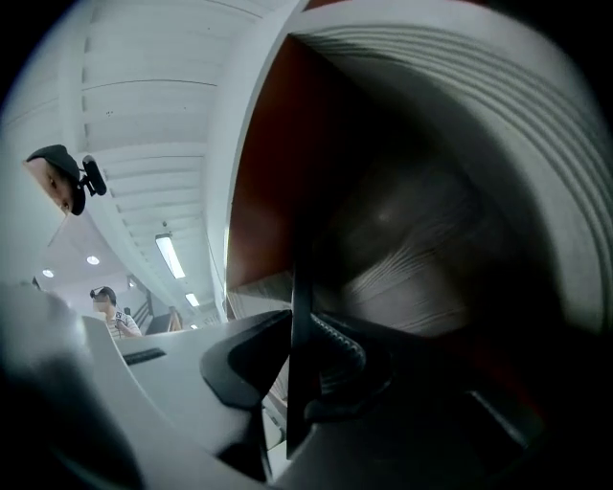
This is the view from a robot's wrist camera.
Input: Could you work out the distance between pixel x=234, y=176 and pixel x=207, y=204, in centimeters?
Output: 152.2 cm.
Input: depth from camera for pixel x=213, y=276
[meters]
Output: 2.277 m.
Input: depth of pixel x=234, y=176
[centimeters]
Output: 8.9 cm.
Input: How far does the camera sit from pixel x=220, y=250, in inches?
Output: 42.1 in.
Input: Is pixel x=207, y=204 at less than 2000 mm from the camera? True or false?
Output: True.
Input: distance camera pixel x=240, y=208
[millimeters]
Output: 110 mm.
